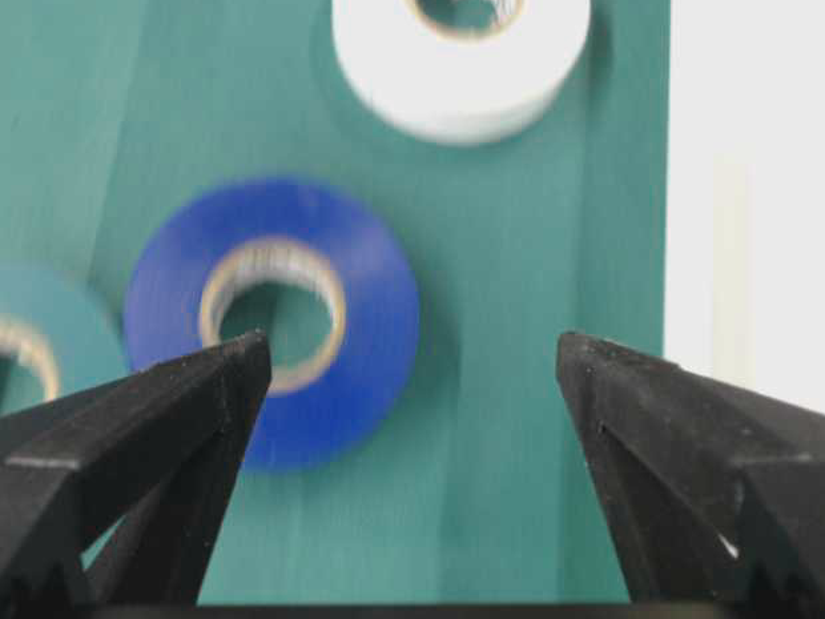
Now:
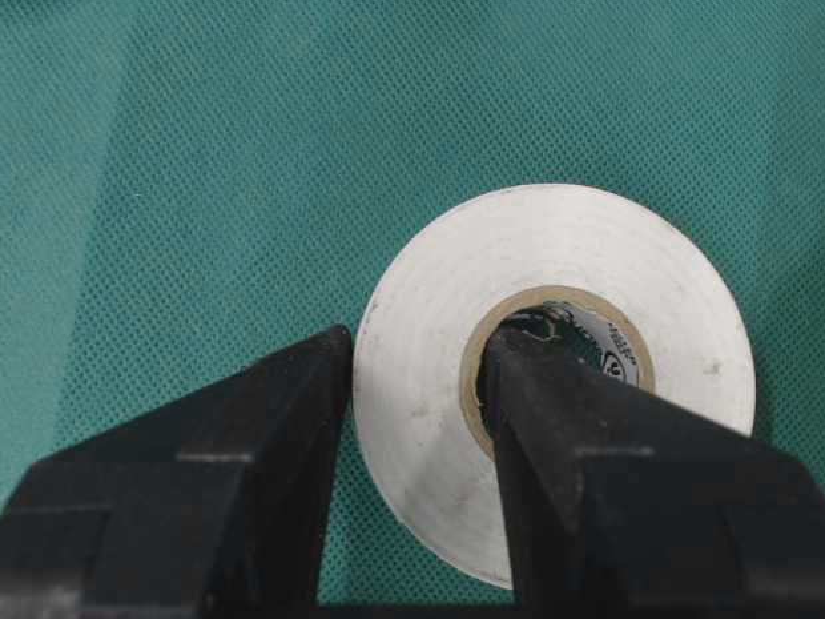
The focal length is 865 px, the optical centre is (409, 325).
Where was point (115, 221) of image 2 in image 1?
out of view
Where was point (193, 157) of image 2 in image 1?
out of view
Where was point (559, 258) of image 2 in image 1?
out of view
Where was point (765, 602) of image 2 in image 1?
on the gripper
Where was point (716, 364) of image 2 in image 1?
out of view
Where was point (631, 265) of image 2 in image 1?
out of view
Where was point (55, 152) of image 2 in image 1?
out of view
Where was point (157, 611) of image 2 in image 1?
on the gripper
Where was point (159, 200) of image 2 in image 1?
out of view
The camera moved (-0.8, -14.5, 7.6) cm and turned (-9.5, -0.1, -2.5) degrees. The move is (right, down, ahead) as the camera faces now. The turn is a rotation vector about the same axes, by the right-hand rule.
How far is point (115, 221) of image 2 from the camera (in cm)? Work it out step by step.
Match in image 1: out of view, so can't triangulate
Depth ≈ 17.0 cm
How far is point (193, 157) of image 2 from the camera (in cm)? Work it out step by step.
Match in image 1: out of view, so can't triangulate
Depth ≈ 17.3 cm
